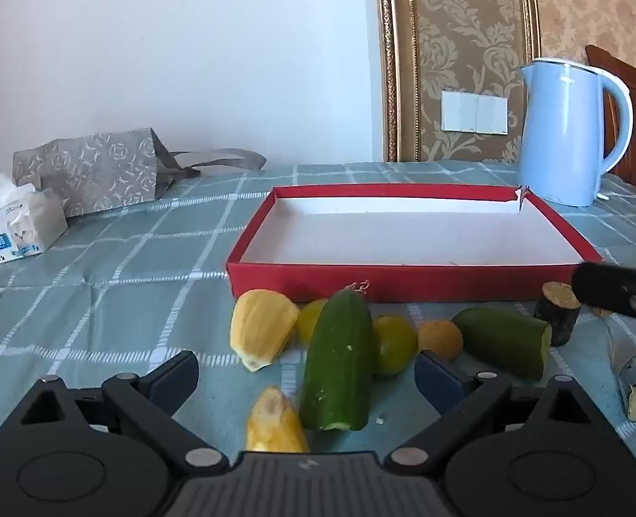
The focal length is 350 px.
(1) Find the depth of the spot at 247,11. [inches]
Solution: 24.7 in
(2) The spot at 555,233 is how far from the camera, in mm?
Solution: 312 mm
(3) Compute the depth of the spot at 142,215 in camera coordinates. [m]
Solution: 0.463 m
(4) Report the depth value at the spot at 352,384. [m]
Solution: 0.152 m
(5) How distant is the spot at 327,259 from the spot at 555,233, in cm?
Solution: 24.6 cm
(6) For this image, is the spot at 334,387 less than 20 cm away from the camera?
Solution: yes
